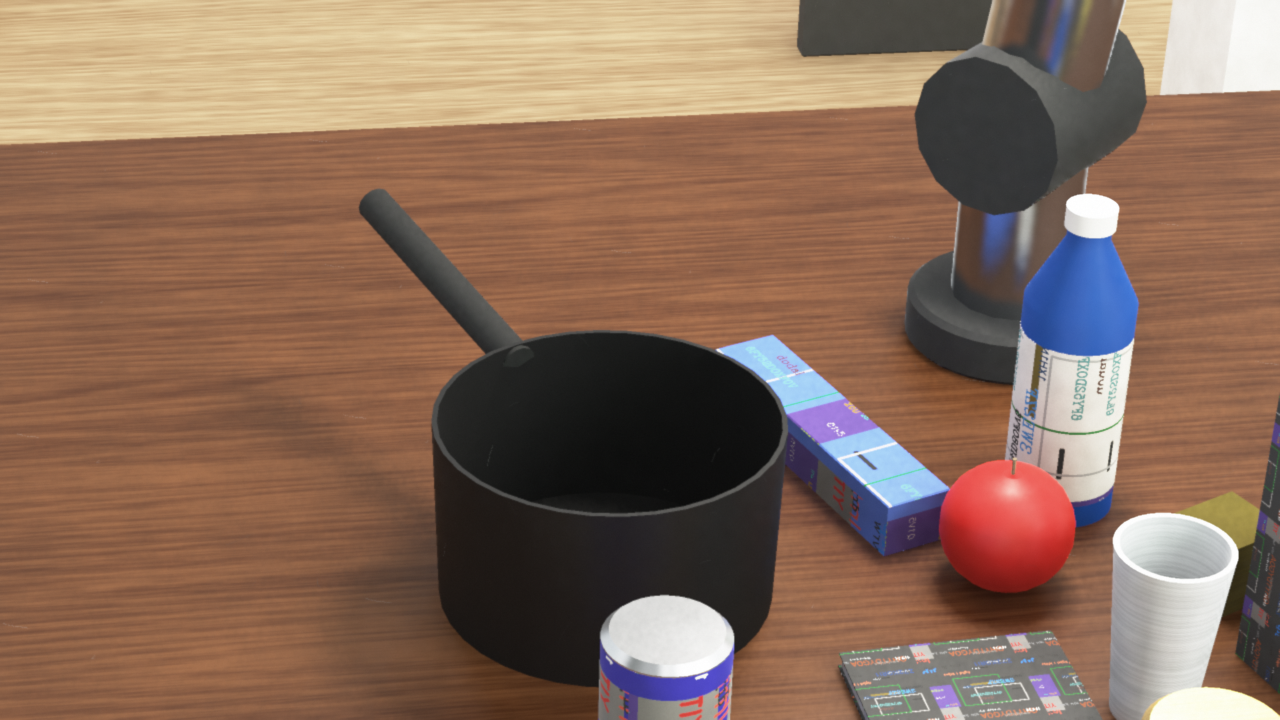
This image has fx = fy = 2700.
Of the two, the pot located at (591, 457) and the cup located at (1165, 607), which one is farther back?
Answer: the pot
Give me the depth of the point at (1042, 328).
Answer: approximately 1.58 meters
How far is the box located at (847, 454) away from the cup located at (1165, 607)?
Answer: approximately 0.28 meters
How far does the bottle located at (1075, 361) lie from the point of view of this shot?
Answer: approximately 1.58 meters
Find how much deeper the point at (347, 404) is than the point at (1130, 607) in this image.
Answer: approximately 0.31 meters
